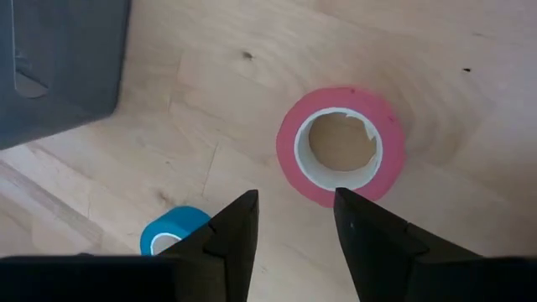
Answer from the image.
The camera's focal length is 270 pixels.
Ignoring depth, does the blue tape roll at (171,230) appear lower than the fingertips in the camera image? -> Yes.
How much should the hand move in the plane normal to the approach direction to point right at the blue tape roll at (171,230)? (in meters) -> In the gripper frame, pointing the fingers straight at the blue tape roll at (171,230) calls for a shift of 0.080 meters left and 0.063 meters down.
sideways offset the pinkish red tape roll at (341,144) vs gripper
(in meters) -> 0.030 meters right, more or less.
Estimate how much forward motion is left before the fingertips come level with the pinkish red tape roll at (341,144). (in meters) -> Estimated 0.051 meters.
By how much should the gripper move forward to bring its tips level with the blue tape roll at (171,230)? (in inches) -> The blue tape roll at (171,230) is 2.5 inches ahead.
